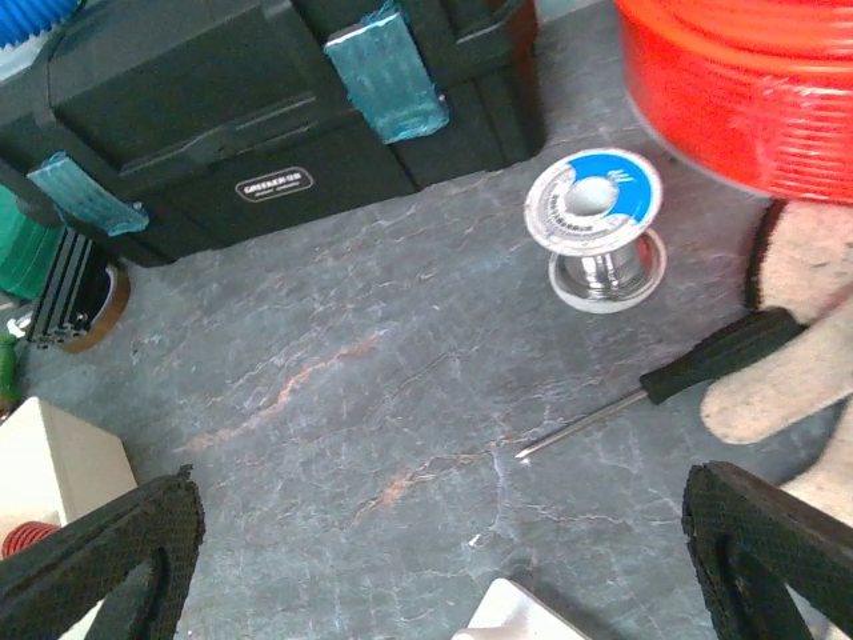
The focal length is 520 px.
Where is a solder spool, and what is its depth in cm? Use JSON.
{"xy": [593, 206], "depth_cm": 25.0}
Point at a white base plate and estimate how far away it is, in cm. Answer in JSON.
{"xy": [508, 610], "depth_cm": 22.7}
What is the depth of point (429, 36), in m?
0.26
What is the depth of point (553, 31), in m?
0.41
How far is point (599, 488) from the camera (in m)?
0.25
